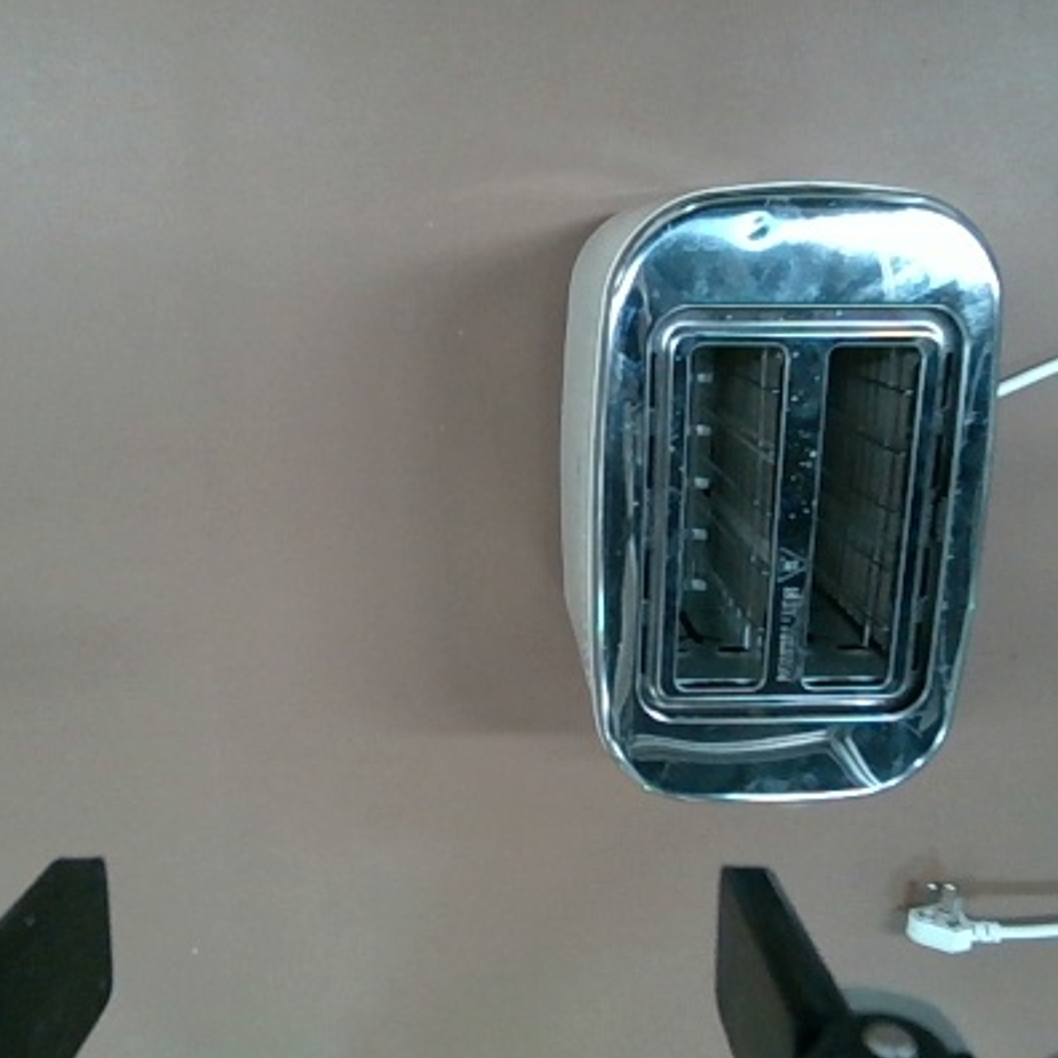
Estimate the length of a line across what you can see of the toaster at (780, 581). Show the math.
Real size ≈ 24.3 cm
Edge pixels: (780, 188), (780, 797)
Size in pixels = 797 - 188 = 609 px
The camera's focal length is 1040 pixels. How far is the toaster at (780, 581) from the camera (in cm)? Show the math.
Distance from the camera = focal length · real size / size in pixels = 1040 · 24.3 / 609 = 41.5 cm
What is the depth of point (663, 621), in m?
0.415
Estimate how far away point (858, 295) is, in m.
0.377
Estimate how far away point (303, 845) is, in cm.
63.4
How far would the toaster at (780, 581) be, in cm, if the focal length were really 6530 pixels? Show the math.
Distance from the camera = focal length · real size / size in pixels = 6530 · 24.3 / 609 = 260.6 cm
